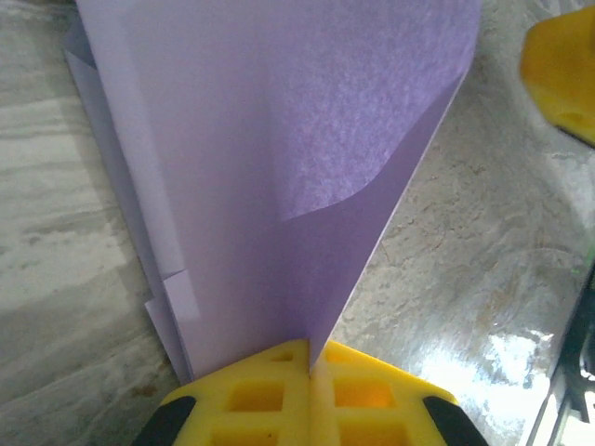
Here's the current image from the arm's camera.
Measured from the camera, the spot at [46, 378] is 6.2 centimetres away.
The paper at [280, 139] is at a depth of 9.5 centimetres.
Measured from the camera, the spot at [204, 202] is 8.0 centimetres away.
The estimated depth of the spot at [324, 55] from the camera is 10.5 centimetres.
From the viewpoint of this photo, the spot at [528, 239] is 20.9 centimetres away.
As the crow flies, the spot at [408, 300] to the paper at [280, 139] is 7.6 centimetres.
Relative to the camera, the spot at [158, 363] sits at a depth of 7.4 centimetres.
